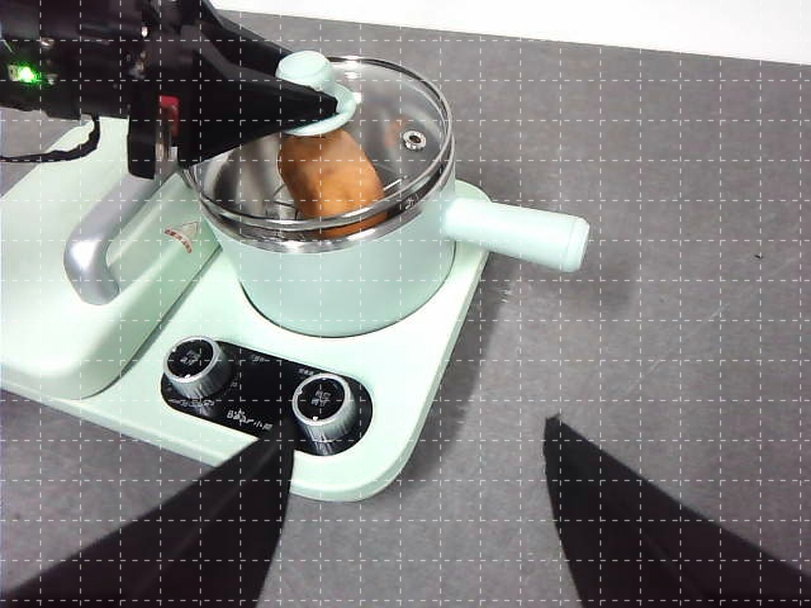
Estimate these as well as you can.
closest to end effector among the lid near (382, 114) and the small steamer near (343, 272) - The small steamer.
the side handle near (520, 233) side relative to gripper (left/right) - Right.
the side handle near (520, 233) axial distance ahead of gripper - 21 centimeters.
